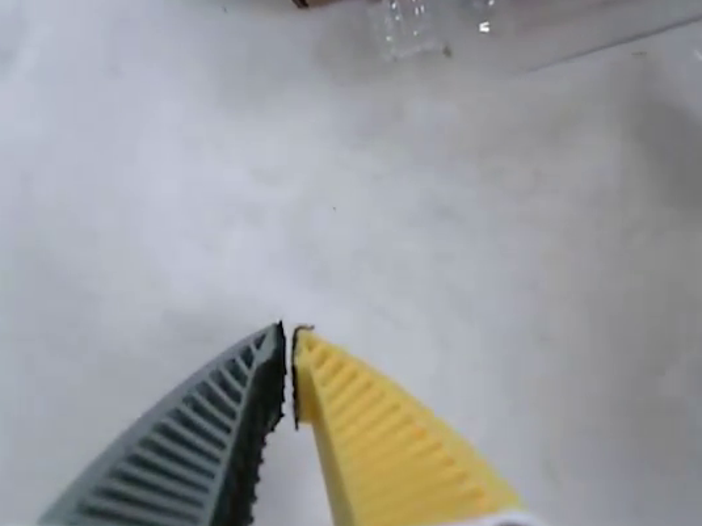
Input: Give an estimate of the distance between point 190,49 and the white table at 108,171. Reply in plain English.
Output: A straight line from point 190,49 to the white table at 108,171 would be 4.7 centimetres long.
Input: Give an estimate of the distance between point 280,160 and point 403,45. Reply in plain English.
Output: A straight line from point 280,160 to point 403,45 would be 4.9 centimetres long.
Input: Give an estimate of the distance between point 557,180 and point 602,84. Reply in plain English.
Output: A straight line from point 557,180 to point 602,84 would be 2.9 centimetres long.
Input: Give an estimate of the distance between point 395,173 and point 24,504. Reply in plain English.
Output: A straight line from point 395,173 to point 24,504 would be 14.0 centimetres long.
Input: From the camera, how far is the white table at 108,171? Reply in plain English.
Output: The white table at 108,171 lies at roughly 18.2 centimetres from the camera.
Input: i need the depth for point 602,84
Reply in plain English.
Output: From the viewpoint of this photo, point 602,84 is 15.8 centimetres away.
